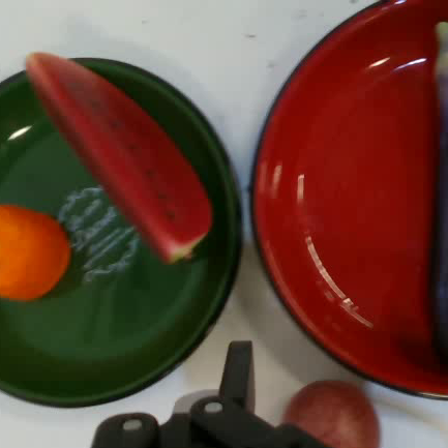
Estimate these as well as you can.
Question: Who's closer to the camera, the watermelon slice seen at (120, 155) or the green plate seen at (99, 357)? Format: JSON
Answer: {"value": "watermelon slice"}

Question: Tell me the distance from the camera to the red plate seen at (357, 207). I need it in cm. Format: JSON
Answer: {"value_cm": 40.5}

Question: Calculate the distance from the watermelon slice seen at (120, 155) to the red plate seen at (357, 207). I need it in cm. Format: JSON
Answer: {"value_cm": 15.3}

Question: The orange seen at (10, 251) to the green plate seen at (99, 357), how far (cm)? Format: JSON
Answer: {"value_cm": 9.0}

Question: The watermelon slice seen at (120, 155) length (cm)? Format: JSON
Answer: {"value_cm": 13.4}

